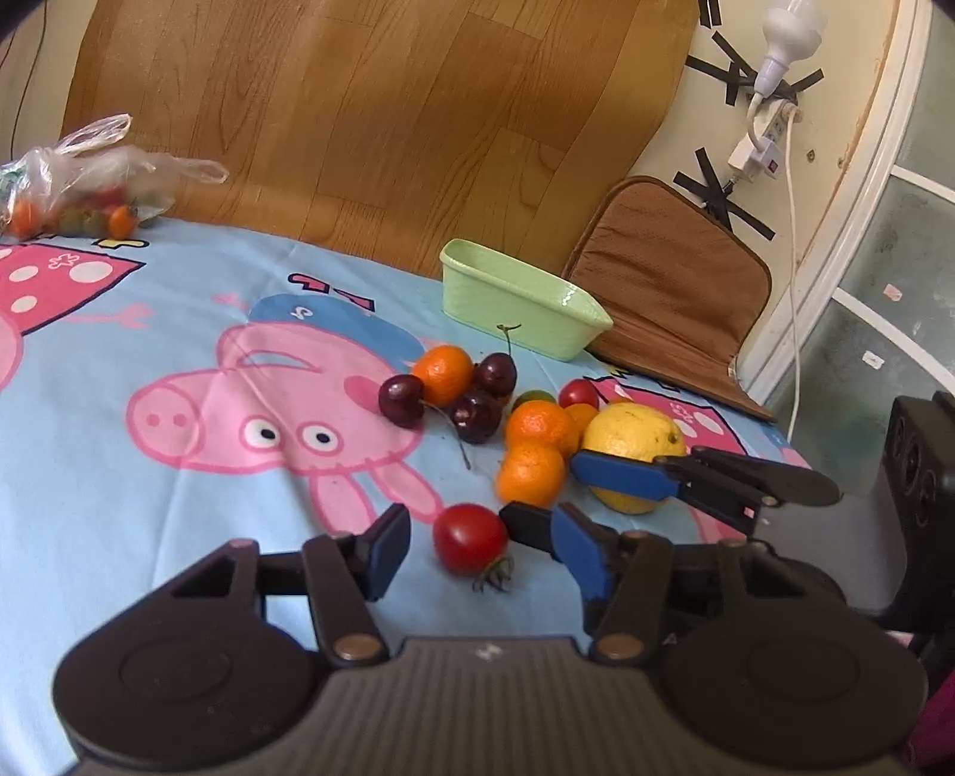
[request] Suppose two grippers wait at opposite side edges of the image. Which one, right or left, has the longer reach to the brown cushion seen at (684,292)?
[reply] left
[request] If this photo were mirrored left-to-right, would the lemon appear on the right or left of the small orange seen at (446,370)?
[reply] left
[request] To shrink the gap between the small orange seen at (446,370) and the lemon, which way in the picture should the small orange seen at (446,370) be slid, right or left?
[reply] right
